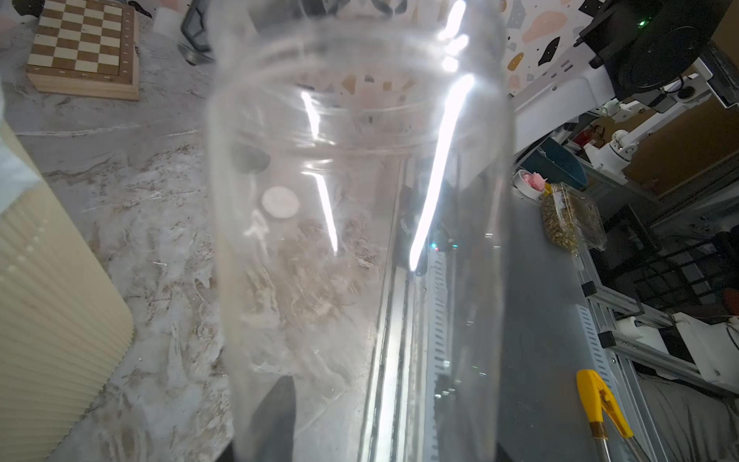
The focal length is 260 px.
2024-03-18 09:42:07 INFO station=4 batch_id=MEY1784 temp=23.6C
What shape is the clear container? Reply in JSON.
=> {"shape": "cylindrical"}
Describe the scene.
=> A clear, empty-looking plastic container fills the middle of the view, close to the camera and blurred. Behind it are a marble-patterned surface and a grey surface, with metal rails between them. Various items sit around the edges, including a ribbed cream container on the left and a yellow-handled tool on the right.
If I'm looking through this camera, how far away is the spot at x=127, y=354? [m]
=> Somewhere near 0.282 m.
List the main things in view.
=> Clear container, checkered board, ribbed cream container, yellow-handled tool, metal rails
More than 0.9 m between the camera and the spot at x=533, y=51?
=> No.
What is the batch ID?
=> The batch ID is MEY1784.
